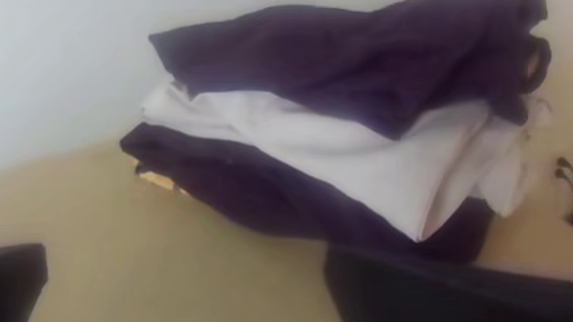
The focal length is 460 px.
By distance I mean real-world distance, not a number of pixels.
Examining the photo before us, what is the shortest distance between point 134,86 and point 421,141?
54.3cm

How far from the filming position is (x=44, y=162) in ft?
1.649

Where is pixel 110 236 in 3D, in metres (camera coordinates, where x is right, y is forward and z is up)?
(-0.140, 0.345, -0.063)

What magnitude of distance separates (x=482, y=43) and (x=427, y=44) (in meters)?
0.031

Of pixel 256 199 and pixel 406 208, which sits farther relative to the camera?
pixel 256 199

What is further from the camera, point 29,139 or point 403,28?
point 29,139

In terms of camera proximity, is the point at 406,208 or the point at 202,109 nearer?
the point at 406,208

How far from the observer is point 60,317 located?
0.861 feet

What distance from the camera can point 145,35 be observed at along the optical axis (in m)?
0.652

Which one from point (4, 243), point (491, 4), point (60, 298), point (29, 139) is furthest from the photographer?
point (29, 139)

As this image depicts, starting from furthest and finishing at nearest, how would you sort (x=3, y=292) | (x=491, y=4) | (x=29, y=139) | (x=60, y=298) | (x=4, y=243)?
(x=29, y=139), (x=4, y=243), (x=60, y=298), (x=491, y=4), (x=3, y=292)

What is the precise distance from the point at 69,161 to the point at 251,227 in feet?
0.972

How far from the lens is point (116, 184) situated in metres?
0.423

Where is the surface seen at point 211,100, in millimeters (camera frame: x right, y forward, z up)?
(-53, 321, 44)

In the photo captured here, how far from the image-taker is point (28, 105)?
0.616m

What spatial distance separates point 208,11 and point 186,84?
15.57 inches

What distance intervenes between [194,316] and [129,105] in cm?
50.0

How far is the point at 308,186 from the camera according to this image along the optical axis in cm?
27.1

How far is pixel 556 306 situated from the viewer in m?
0.051

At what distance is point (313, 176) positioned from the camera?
0.882ft

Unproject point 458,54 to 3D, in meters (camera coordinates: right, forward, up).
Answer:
(0.094, 0.228, 0.054)

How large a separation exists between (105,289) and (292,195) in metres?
0.143

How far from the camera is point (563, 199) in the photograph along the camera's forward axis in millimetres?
1283
